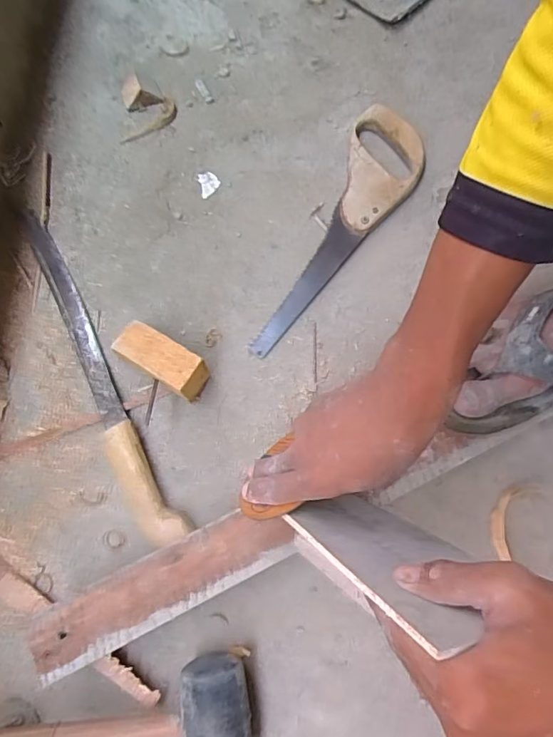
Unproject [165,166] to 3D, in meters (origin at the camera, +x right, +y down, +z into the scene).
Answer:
(-0.131, -0.240, 0.565)

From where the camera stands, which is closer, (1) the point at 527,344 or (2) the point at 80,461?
(1) the point at 527,344

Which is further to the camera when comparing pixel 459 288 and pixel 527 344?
pixel 527 344

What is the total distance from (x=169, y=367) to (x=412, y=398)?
0.821 feet

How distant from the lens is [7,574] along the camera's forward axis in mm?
480

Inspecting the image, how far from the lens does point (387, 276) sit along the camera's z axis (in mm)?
540

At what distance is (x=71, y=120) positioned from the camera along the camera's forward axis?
0.592m

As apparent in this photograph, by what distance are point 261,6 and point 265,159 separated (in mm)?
220

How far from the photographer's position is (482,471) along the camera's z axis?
1.600 feet

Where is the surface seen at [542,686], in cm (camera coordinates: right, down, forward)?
(11.2, 13.4, 20.1)

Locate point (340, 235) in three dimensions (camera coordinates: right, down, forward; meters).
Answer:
(0.073, -0.151, 0.540)

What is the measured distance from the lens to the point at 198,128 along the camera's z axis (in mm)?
574

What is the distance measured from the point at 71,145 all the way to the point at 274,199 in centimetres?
26.1

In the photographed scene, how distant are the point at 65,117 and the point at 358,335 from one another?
454 millimetres

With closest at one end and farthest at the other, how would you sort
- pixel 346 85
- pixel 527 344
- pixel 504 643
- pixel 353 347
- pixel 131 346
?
pixel 504 643, pixel 527 344, pixel 131 346, pixel 353 347, pixel 346 85

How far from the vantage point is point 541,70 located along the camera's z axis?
0.223 m

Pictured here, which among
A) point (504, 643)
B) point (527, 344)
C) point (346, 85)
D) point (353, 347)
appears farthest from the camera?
point (346, 85)

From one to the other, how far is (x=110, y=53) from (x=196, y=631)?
0.689 meters

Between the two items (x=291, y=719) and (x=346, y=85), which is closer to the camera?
(x=291, y=719)

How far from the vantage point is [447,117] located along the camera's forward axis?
0.567 meters

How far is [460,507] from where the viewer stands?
482 millimetres

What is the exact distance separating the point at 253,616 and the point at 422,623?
0.920 ft

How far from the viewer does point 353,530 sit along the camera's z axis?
1.103 ft
